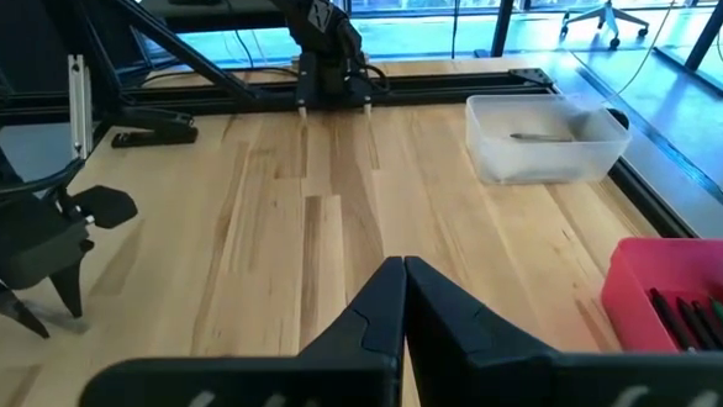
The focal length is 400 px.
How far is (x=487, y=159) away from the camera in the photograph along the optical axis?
1.651 ft

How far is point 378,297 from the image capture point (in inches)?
3.09

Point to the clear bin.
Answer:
[547, 138]

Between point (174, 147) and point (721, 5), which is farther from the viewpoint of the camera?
point (721, 5)

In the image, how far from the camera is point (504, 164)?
19.66 inches

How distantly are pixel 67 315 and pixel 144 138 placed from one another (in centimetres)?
29.6

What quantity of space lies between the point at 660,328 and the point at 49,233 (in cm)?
45.3

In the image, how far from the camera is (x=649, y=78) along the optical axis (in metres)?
2.686

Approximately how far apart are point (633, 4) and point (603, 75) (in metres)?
1.060

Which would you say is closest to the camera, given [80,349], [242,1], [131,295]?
[80,349]

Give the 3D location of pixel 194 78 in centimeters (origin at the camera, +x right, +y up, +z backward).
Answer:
(-30.4, 22.8, -73.2)

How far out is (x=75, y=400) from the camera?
1.067ft

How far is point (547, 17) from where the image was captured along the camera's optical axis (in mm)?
3447

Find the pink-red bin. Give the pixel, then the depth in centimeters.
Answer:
(675, 284), 38.6 centimeters

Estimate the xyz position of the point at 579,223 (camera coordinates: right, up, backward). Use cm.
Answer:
(25.7, -2.4, -46.5)

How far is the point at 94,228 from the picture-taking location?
18.45 inches

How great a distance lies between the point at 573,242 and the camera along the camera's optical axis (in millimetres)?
444

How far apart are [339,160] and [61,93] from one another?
0.506 meters

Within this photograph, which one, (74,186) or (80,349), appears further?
(74,186)
